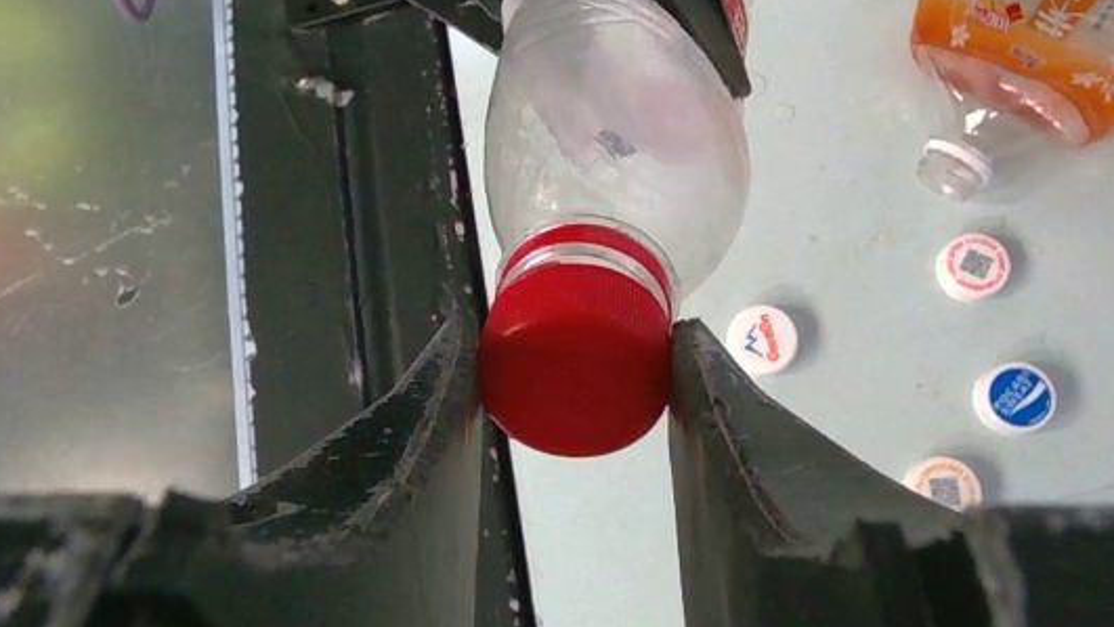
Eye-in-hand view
If the blue cap at (1014,397) were moved to the other side of the red cap at (577,365), which way would it travel in the picture, right or left? Left
If a box is put right beside the red cap at (577,365) on its left-hand side in the picture, is it horizontally closer to the blue cap at (1014,397) than the red cap at (577,365) is? No
If the gripper traveled in a straight line from the camera to each object, which trip would be shorter, the blue cap at (1014,397) or the red cap at (577,365)? The red cap
